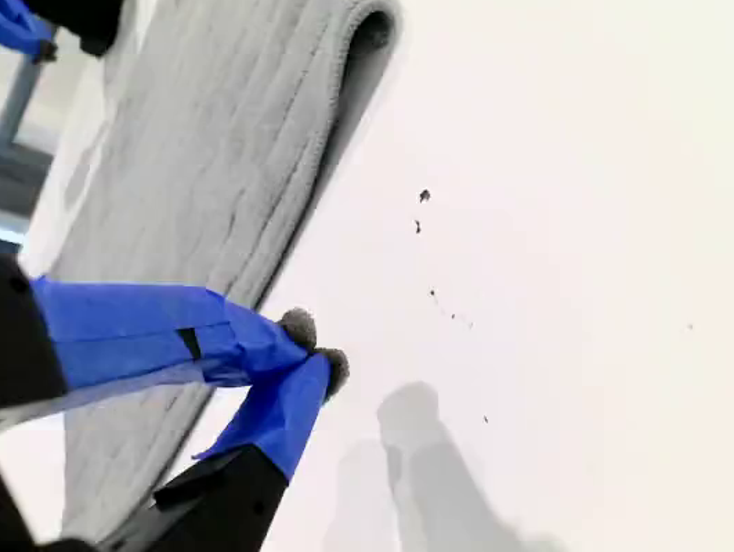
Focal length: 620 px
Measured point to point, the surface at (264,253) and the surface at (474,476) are 4.6 in apart.
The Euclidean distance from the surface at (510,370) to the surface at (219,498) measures 2.6 in.
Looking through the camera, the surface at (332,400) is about 6.7 in away.
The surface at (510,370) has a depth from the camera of 5.1 in.
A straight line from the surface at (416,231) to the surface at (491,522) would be 2.9 in long.
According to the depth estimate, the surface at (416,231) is 6.4 in from the camera.
